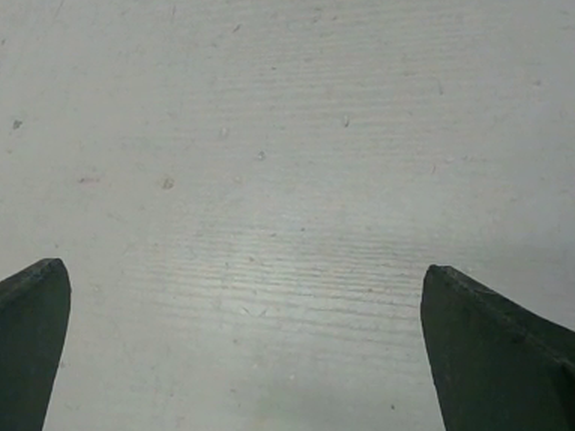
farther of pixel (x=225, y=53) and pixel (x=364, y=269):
Pixel (x=225, y=53).
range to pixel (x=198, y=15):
12 inches.
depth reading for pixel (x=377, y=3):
11 inches.
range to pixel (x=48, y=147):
12 inches.
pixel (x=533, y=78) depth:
10 inches.
